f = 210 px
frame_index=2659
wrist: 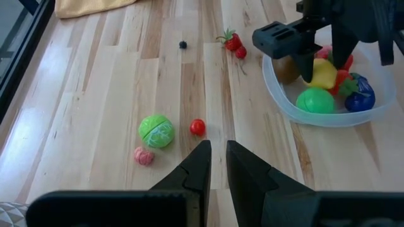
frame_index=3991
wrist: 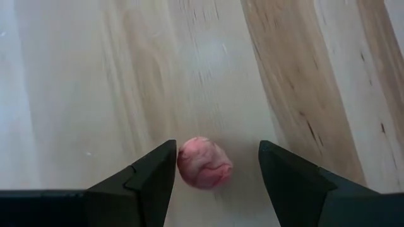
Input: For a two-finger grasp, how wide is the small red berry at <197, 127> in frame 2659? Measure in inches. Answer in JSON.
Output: {"result_in": 0.9}
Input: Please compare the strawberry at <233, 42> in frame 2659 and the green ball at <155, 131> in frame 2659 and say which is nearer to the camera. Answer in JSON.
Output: {"result": "green ball"}
